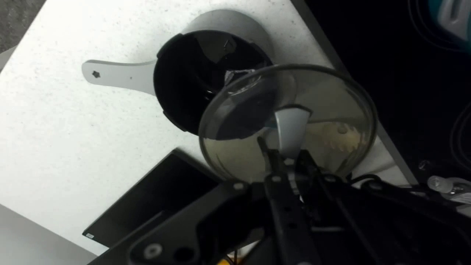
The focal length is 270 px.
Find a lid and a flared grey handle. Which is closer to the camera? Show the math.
Lid: pixel (308, 87), depth ~ 14.9 cm
Flared grey handle: pixel (126, 76), depth ~ 25.1 cm
Comparison: 14.9 < 25.1
Closer: lid
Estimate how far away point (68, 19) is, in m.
0.298
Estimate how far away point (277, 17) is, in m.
0.273
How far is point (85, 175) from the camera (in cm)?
47.3
